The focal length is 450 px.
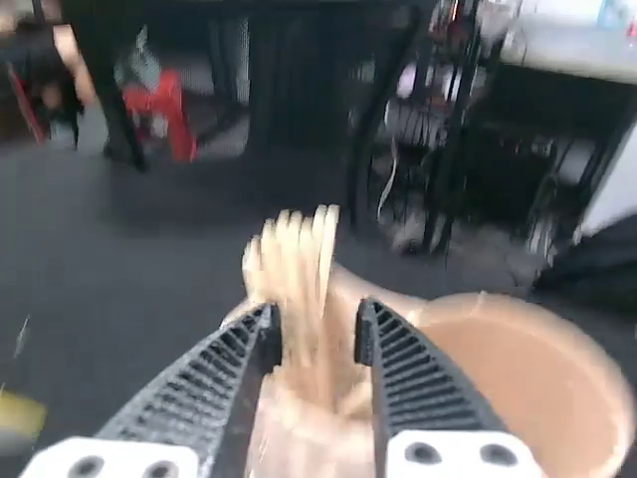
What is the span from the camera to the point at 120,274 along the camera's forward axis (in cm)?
45.8

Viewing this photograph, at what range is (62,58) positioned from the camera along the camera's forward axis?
164.8 centimetres

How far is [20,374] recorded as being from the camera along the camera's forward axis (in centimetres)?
36.5

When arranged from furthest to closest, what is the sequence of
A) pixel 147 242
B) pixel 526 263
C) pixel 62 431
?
pixel 526 263, pixel 147 242, pixel 62 431

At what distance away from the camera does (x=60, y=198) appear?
551 millimetres

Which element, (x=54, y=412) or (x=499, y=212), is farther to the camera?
(x=499, y=212)

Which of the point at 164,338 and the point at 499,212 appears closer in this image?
the point at 164,338

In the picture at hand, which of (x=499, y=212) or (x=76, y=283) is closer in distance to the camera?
(x=76, y=283)

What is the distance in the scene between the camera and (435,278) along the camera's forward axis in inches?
18.70

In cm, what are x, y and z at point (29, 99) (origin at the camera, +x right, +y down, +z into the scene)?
(-113.0, -52.9, 169.3)

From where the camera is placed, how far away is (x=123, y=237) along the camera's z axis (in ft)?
1.650

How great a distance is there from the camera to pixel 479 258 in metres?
1.506

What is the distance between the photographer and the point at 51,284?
0.442m

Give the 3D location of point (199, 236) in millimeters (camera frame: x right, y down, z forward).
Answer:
(-147, -3, 511)

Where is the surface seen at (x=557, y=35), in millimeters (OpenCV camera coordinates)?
(699, -623, 1374)

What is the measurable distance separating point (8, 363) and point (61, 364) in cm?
4.4

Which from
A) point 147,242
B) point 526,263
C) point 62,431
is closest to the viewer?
point 62,431

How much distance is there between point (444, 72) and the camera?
1107mm

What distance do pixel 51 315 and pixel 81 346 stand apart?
5.3cm

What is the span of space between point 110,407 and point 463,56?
1.011 meters

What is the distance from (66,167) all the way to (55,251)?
0.586 feet

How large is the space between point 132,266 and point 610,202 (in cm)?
160.7

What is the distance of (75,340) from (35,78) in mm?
1663
